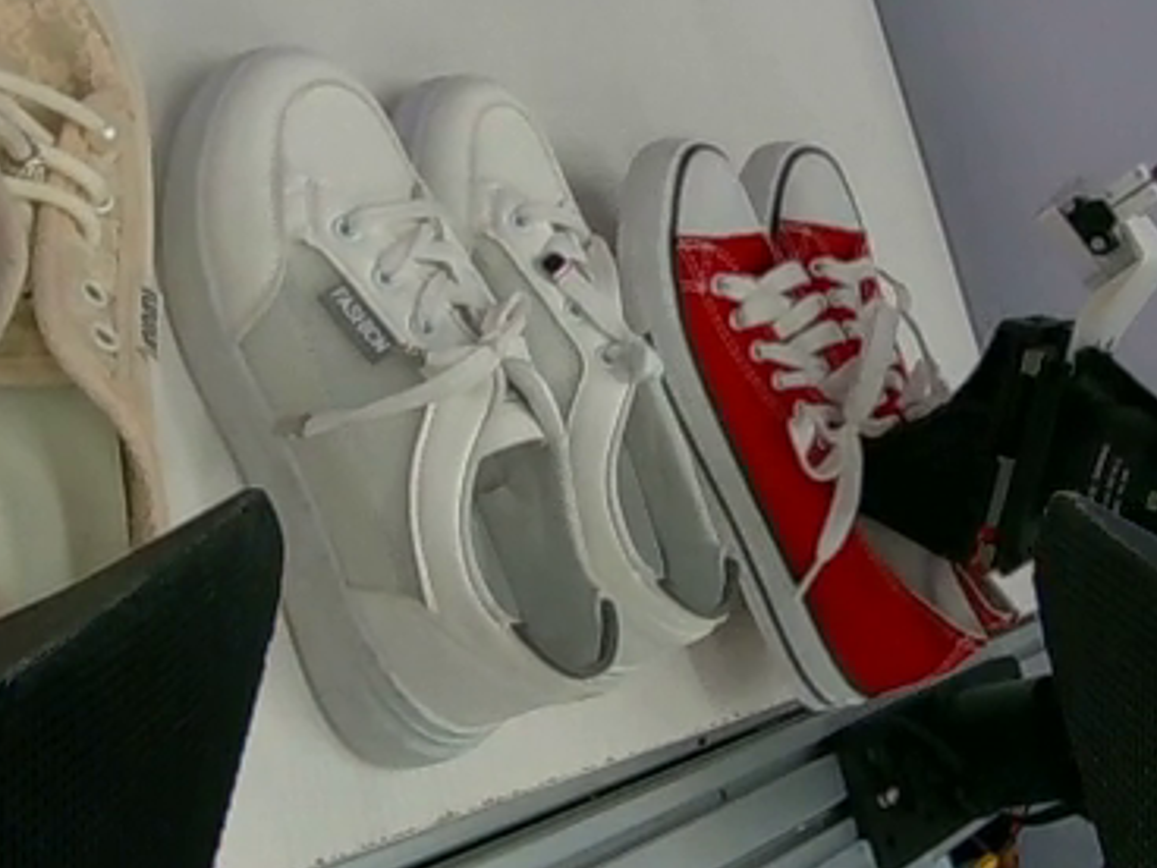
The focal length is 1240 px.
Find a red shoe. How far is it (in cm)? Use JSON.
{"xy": [737, 325], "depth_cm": 50.3}
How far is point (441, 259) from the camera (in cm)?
39.6
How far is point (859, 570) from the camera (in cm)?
49.5
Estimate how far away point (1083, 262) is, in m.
0.471
